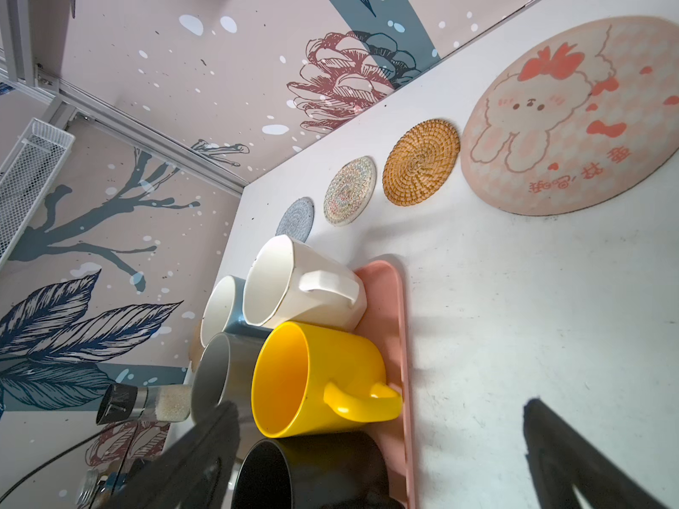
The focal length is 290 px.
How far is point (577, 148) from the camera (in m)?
0.230
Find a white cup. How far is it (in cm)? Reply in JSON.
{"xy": [301, 287], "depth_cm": 24.3}
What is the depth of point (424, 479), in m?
0.228
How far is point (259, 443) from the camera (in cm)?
21.9
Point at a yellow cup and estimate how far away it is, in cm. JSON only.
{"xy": [321, 389], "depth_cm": 20.8}
